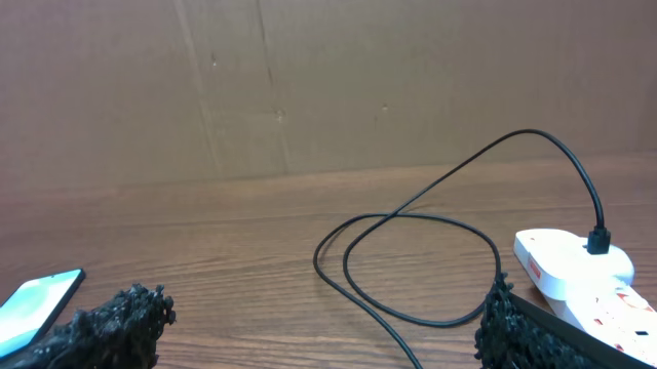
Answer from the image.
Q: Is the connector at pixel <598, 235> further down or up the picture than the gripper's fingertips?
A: The connector at pixel <598, 235> is further up in the picture.
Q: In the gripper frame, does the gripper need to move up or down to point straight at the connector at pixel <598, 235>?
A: Move the gripper down.
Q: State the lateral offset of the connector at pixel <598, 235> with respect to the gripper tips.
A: Around 219 mm to the right.
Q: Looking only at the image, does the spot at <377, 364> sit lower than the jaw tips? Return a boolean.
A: True.
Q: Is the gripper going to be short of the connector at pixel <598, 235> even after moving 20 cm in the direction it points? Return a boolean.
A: False
